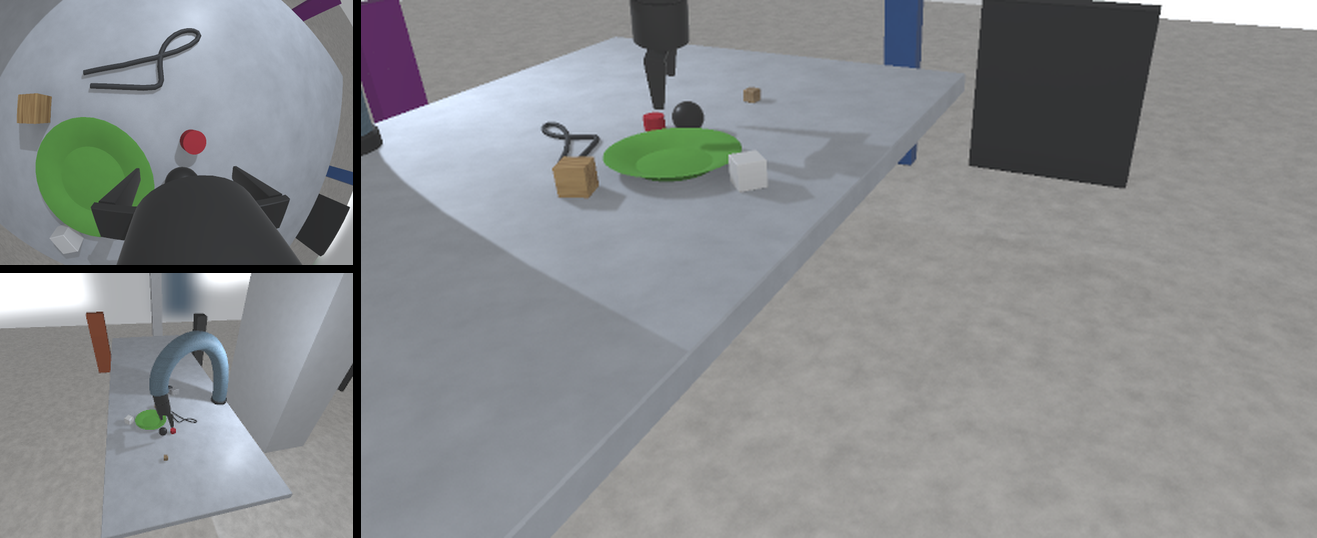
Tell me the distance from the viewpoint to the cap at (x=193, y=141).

~6.8 inches.

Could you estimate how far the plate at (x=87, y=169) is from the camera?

~6.5 inches.

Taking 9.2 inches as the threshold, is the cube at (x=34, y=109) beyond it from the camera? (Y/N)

N.

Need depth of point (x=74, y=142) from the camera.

~6.2 inches.

